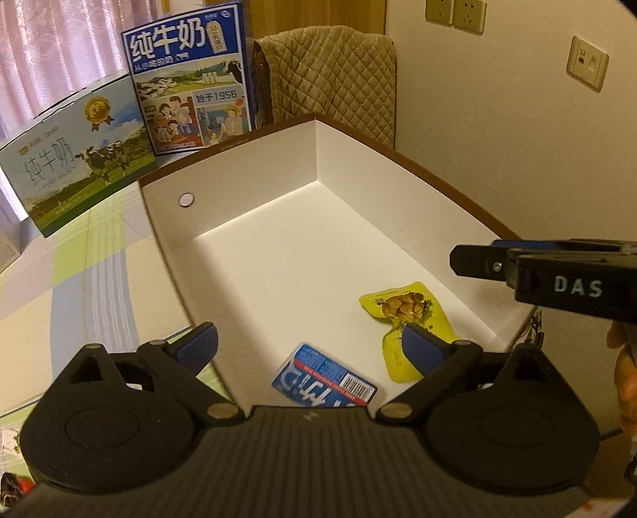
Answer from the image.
Of point (446,212) and point (79,222), nearest the camera position is point (446,212).
In this image, the depth of point (188,375) is roughly 0.072 m.
Relative to the camera, point (104,357) sits at a depth of 0.072 m.
From where the picture was taken, point (74,381) is about 0.060 m away.
